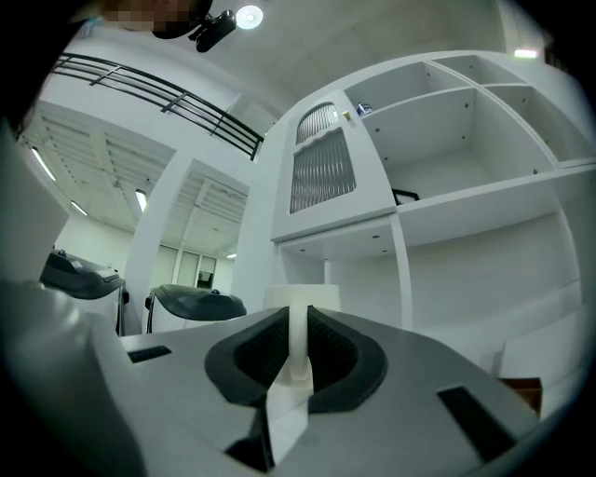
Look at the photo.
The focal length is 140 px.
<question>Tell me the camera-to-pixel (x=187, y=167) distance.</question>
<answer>Approx. 115 cm</answer>
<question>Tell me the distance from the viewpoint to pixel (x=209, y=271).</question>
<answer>Approx. 559 cm</answer>
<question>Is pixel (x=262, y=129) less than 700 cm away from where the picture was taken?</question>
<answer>Yep</answer>
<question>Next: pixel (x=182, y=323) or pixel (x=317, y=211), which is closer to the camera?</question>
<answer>Pixel (x=317, y=211)</answer>
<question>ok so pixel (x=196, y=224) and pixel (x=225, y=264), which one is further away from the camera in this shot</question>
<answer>Pixel (x=225, y=264)</answer>
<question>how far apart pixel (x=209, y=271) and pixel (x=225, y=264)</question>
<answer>Approx. 79 cm</answer>
